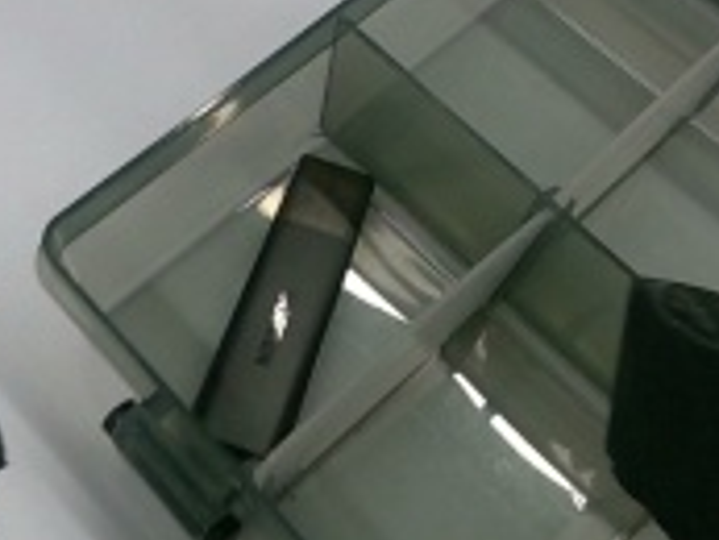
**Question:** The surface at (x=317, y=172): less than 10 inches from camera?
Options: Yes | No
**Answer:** Yes

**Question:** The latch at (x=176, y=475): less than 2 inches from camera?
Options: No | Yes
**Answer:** No

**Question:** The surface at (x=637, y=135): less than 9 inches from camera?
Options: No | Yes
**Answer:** Yes

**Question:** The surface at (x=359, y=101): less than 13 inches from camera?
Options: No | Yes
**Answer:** Yes

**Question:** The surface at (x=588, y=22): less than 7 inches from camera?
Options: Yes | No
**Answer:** No

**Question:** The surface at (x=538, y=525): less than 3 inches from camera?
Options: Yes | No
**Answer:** No

